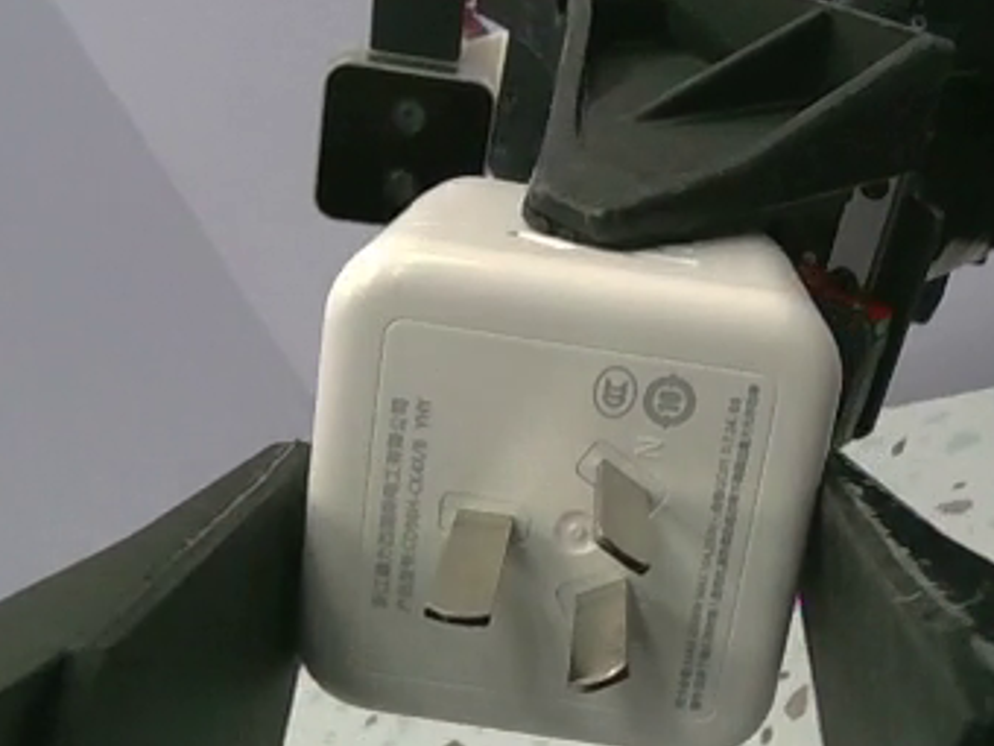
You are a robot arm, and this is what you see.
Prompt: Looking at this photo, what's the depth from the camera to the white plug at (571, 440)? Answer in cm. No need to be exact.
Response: Somewhere near 12cm.

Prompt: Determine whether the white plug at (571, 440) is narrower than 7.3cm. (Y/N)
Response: Y

